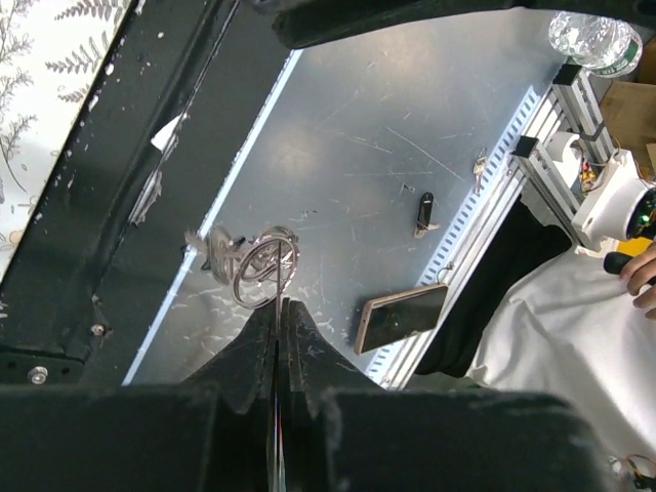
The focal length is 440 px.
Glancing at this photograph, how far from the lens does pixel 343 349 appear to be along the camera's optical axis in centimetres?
57.2

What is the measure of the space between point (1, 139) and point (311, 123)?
243 millimetres

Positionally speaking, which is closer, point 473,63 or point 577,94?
point 473,63

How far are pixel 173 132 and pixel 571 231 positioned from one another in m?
0.77

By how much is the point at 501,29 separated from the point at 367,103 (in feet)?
0.69

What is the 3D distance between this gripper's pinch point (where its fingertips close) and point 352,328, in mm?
427

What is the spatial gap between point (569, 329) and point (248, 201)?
2.305 feet

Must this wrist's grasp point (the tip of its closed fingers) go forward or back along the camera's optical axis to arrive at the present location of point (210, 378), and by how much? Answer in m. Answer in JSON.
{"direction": "back", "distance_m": 0.072}

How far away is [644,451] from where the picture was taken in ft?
2.44

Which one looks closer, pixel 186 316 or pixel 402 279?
pixel 186 316

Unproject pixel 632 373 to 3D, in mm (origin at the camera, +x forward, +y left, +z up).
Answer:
(779, -511, -215)

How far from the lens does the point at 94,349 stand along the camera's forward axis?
0.35 m

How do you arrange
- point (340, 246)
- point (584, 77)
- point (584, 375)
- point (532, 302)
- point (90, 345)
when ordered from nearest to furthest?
point (90, 345) < point (340, 246) < point (584, 77) < point (584, 375) < point (532, 302)

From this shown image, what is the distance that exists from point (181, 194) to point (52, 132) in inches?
4.03

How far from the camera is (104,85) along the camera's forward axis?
286mm

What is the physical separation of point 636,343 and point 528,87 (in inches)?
19.44

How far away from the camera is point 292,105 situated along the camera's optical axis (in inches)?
15.13

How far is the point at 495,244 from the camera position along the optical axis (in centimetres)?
92.8

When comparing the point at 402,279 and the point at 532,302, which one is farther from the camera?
the point at 532,302

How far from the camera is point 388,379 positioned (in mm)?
674

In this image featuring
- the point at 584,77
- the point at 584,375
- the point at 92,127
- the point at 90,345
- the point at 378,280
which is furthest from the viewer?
the point at 584,375

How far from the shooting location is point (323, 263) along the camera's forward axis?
486mm

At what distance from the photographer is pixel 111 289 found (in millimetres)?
341

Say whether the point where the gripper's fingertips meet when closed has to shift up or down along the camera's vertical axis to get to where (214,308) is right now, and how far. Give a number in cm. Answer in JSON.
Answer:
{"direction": "down", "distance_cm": 3.9}

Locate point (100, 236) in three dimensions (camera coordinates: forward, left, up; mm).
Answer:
(321, 173, 7)

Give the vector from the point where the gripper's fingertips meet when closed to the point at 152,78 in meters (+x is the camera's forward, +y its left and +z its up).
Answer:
(0.156, 0.110, 0.140)

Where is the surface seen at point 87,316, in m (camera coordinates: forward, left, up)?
(0.337, 0.193, -0.056)
